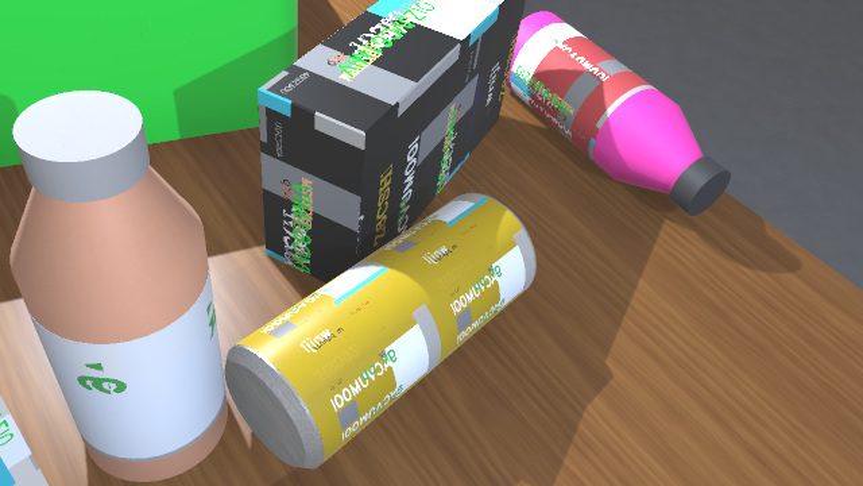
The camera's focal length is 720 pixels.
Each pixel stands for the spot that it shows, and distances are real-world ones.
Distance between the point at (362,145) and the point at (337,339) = 7 cm
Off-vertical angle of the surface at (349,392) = 37°
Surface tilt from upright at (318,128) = 0°
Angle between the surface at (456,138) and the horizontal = 90°
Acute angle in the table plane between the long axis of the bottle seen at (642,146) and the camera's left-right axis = 56°
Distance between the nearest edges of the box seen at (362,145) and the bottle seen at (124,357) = 7 cm
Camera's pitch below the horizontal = 45°
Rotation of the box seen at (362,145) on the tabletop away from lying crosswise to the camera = 63°
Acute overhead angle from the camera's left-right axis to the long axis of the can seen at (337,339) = 48°
